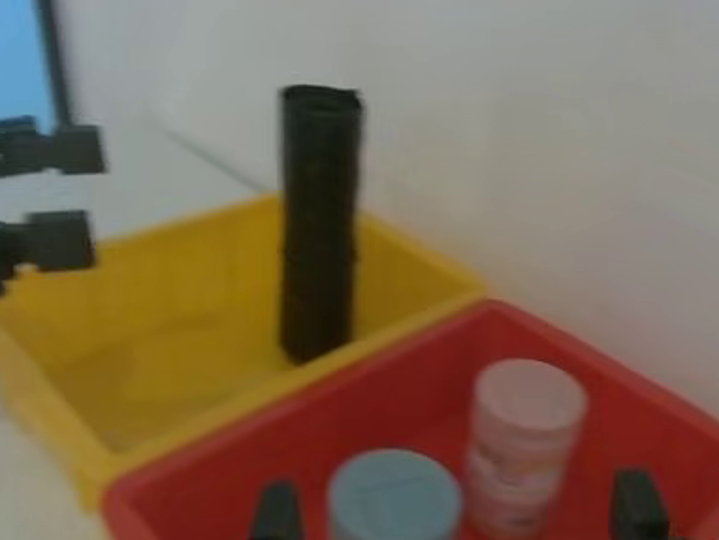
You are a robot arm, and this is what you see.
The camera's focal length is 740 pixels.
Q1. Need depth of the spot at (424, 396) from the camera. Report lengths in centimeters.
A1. The camera is 39.4 cm from the spot at (424, 396).

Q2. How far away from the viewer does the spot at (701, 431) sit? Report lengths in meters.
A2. I'd say 0.323 m.

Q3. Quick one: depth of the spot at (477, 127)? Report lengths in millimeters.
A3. The camera is 464 mm from the spot at (477, 127).

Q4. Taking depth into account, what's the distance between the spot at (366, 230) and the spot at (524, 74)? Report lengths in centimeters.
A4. 13.7 cm or so.

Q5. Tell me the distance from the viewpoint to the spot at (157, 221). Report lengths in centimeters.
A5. The depth is 61.8 cm.

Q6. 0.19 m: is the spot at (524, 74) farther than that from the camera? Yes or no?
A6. yes

